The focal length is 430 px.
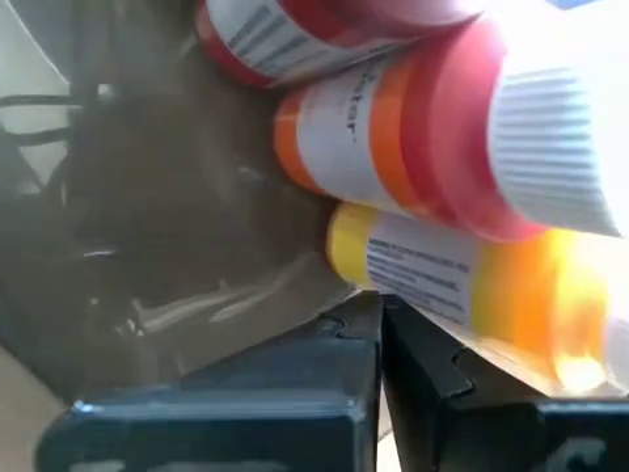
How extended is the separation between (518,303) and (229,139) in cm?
8.4

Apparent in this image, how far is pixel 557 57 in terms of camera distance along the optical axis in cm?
5.5

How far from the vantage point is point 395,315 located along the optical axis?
8.9cm

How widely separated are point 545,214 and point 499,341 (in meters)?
0.032

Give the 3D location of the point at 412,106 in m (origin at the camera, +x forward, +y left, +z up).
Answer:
(0.067, -0.016, 0.021)

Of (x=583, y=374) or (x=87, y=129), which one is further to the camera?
(x=87, y=129)

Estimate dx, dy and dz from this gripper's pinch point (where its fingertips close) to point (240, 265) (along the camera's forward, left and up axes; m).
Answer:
(0.020, 0.040, 0.010)

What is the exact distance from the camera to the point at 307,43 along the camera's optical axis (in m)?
0.076

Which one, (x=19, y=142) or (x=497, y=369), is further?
(x=19, y=142)

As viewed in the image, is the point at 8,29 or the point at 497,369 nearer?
the point at 497,369

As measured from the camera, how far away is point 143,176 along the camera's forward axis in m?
0.114

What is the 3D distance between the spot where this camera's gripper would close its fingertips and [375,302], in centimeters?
1.1

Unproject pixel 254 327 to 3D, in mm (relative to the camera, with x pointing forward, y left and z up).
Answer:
(135, 18, -28)

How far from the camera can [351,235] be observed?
0.116m

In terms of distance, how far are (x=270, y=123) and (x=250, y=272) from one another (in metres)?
0.044

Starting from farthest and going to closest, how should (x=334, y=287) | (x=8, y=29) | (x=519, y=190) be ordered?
(x=334, y=287)
(x=8, y=29)
(x=519, y=190)

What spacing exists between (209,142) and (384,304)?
64 millimetres

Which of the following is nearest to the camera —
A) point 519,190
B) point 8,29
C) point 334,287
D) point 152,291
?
point 519,190

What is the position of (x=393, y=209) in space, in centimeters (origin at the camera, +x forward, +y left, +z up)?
(8.4, -1.6, 0.5)

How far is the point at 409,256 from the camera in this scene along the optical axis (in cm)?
9.8

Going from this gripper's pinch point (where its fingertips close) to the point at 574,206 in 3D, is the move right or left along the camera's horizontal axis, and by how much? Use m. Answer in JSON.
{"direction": "right", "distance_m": 0.017}

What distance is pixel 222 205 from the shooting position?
0.123 meters

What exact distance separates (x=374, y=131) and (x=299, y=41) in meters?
0.021

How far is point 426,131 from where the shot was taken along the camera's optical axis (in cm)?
6.5

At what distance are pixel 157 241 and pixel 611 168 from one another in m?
0.105

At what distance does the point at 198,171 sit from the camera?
0.388ft

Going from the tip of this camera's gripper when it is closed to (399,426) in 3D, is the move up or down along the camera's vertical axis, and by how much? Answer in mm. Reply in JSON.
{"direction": "down", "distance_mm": 19}
